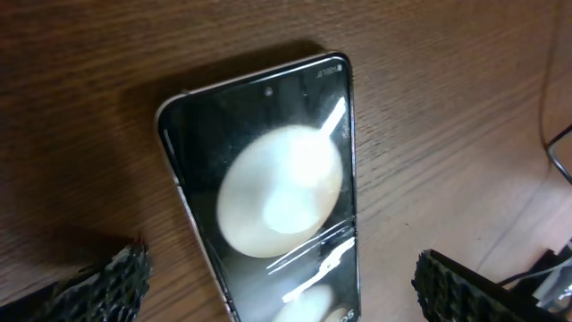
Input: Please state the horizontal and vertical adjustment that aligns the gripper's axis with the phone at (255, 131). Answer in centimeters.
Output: 0.9 centimeters to the left; 4.0 centimeters up
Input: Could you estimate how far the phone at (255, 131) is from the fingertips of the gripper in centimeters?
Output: 4.5 centimeters
